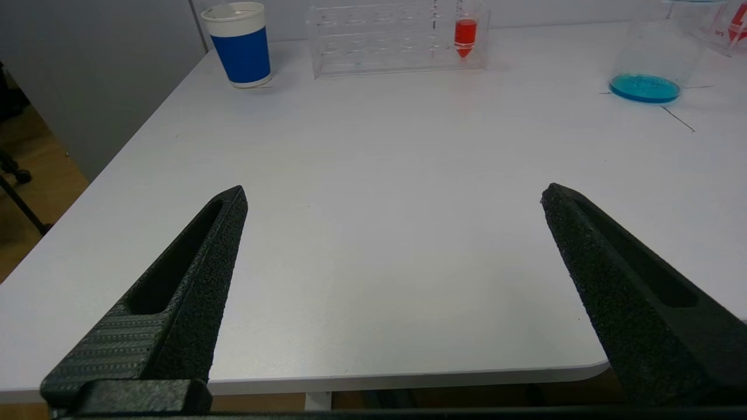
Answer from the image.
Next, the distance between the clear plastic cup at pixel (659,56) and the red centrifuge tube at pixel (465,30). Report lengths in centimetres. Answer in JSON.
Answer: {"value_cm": 21.8}
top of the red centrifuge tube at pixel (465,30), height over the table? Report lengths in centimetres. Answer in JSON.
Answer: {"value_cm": 5.8}
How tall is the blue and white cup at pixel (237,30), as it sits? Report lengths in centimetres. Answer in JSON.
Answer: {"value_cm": 9.1}
